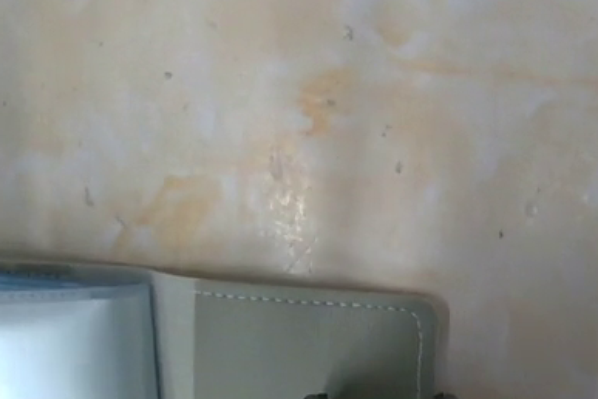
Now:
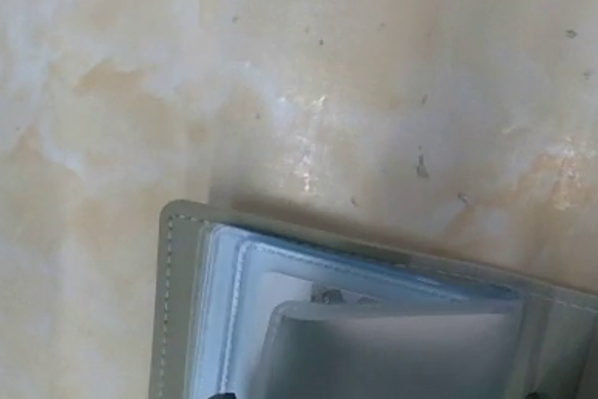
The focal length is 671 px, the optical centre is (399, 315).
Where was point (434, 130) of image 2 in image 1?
[91, 165]
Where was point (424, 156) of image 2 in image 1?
[87, 188]
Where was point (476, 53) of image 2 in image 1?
[108, 99]
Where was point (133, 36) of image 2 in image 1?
out of view
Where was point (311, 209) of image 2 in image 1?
[18, 242]
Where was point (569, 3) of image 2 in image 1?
[162, 52]
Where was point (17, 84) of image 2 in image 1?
out of view
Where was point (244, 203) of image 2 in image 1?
out of view
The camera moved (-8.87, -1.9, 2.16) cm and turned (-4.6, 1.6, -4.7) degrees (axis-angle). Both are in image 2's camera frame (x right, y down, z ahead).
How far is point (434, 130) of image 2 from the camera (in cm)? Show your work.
Same point in image 1: (91, 165)
Lens distortion: small
Without the rotation = (91, 165) rotated by (4.6, -1.6, 4.7) degrees = (77, 78)
Parallax in x = 77 - 434 = -357 px
Pixels from centre = 77 - 399 = -322 px
Depth = (focal length · move right - pixels from centre · move ahead) / parallax = (671 · (-8.87) - (-322) · 2.16) / (-357) = (-5951.77 - (-695.52)) / (-357) = -5256.25 / (-357) = 14.7 cm
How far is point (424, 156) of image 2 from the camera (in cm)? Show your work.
Same point in image 1: (87, 188)
Lens distortion: small
Without the rotation = (87, 188) rotated by (4.6, -1.6, 4.7) degrees = (71, 102)
Parallax in x = 71 - 424 = -353 px
Pixels from centre = 71 - 399 = -328 px
Depth = (focal length · move right - pixels from centre · move ahead) / parallax = (671 · (-8.87) - (-328) · 2.16) / (-353) = (-5951.77 - (-708.48)) / (-353) = -5243.29 / (-353) = 14.9 cm
